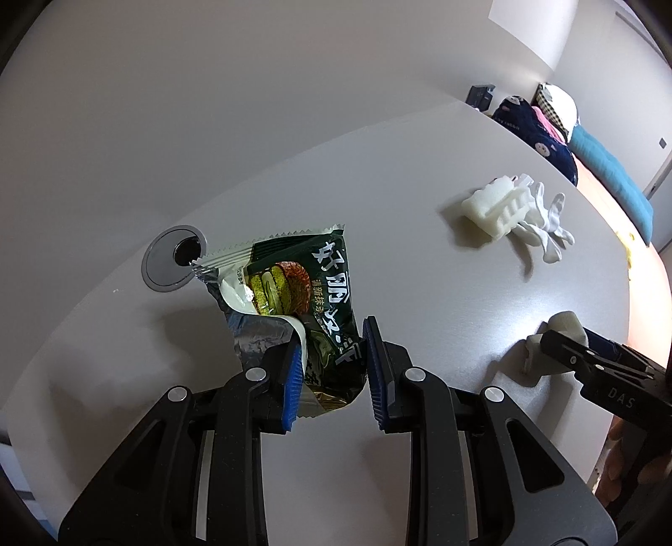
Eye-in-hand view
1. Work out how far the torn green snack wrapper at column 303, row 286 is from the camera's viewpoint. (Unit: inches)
The depth is 4.5 in.
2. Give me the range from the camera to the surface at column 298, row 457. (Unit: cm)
12.7 cm, roughly.
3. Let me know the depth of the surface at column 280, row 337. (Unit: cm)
10.6 cm or so.
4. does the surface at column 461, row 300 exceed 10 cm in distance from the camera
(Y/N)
Y.
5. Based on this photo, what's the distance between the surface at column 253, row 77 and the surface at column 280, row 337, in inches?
Somewhere around 7.7 in.
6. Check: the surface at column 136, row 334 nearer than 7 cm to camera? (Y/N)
N.
